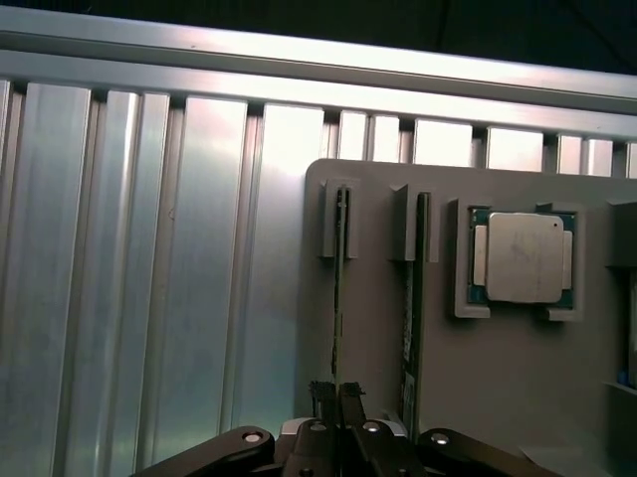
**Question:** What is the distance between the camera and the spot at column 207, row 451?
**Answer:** 91 millimetres, roughly.

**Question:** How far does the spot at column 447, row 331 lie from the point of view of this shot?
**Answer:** 193 millimetres, roughly.

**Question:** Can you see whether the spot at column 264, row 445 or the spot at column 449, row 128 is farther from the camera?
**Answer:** The spot at column 449, row 128 sits farther back.

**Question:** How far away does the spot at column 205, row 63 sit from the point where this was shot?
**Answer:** Roughly 202 millimetres from the viewpoint.

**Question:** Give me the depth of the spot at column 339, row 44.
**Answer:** Approximately 206 millimetres.

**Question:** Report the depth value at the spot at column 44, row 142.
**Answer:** The depth is 195 millimetres.

